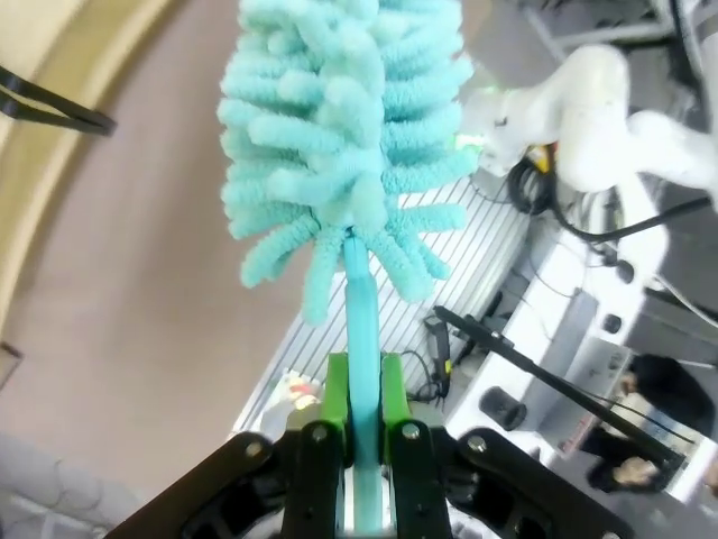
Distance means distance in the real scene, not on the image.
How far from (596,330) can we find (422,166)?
1238 mm

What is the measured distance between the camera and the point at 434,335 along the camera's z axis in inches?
38.00

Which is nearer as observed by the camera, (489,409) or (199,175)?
(199,175)

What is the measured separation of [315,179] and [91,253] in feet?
1.890

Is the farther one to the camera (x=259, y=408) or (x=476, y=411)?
(x=476, y=411)

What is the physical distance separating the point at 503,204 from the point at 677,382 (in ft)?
4.051

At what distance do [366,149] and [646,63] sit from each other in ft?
10.834

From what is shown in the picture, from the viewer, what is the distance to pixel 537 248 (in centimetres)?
98.9

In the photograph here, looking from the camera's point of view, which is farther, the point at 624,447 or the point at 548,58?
the point at 548,58

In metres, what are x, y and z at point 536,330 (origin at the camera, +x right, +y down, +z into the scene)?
(0.462, 0.143, 0.995)

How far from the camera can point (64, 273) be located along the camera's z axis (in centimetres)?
51.3

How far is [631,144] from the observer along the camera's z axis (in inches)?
21.18

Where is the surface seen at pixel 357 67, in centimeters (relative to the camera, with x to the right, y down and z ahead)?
(-0.1, -5.3, 9.5)

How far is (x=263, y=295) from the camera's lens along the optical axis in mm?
653

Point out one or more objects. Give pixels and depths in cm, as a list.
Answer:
- turquoise chenille duster [338, 146]: 10.3 cm

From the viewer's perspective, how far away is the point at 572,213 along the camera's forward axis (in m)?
0.954

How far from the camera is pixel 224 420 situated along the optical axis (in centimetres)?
68.4

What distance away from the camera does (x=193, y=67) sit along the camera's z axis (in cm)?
51.2
